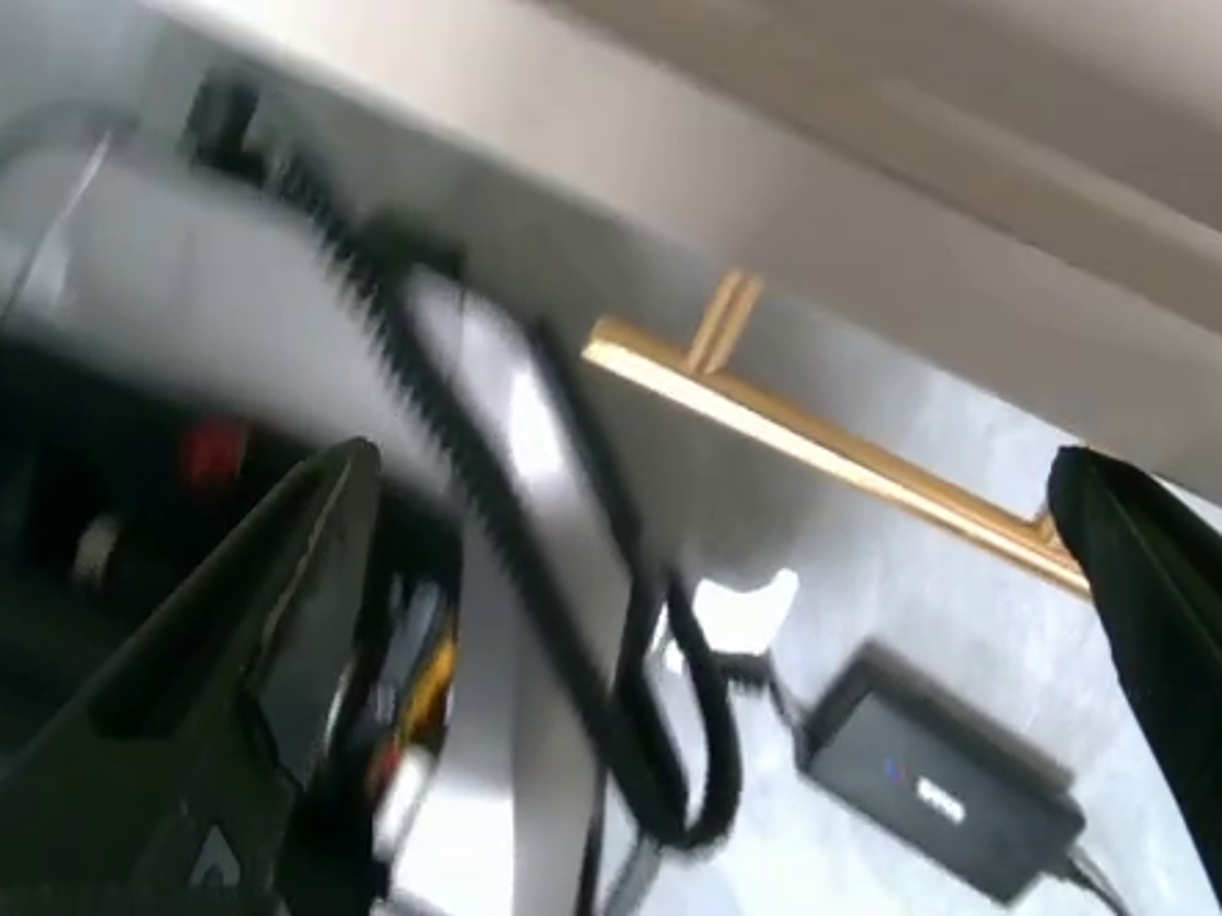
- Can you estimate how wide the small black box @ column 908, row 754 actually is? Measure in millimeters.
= 113
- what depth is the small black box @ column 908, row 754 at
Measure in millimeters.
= 695
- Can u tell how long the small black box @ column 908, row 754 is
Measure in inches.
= 8.9
